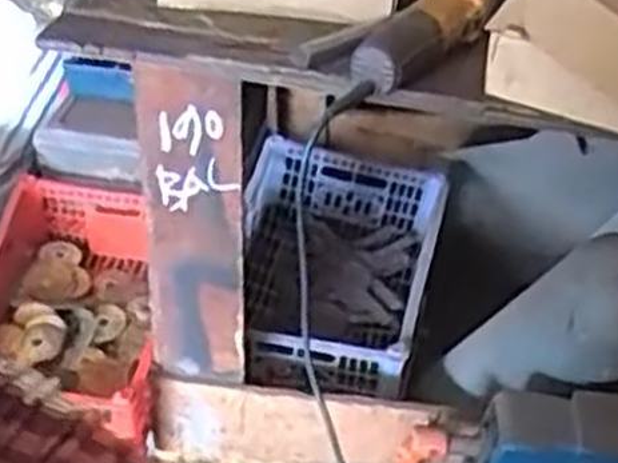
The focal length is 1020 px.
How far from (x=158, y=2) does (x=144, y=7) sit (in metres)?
0.016

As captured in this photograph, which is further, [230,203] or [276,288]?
[276,288]

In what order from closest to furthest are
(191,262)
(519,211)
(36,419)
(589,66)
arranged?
(36,419)
(589,66)
(191,262)
(519,211)

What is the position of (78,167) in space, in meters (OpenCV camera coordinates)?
(-0.371, -0.103, 1.654)

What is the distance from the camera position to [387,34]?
1.054 meters

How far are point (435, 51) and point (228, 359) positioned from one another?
53.2 cm

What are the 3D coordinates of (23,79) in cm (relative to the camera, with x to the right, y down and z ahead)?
(-46.9, -24.9, 169.2)

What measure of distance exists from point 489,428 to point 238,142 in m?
0.458

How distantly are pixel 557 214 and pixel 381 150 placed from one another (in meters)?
0.392

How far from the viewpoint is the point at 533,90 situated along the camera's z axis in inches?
39.21

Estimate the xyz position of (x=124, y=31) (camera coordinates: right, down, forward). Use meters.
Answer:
(-0.190, -0.206, 1.063)

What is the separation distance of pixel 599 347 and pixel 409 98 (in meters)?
0.393

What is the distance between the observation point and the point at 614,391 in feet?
3.853

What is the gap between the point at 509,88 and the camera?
3.359 feet

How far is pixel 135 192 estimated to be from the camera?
64.57 inches

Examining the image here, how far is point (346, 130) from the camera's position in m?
2.068

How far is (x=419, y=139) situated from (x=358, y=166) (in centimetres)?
26.8

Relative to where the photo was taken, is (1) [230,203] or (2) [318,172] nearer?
(1) [230,203]

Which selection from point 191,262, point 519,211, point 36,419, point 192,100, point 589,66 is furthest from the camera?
point 519,211

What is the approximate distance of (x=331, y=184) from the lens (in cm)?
174.2

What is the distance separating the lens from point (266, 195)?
1.754 meters

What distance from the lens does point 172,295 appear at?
133.4 centimetres

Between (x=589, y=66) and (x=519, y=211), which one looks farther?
(x=519, y=211)
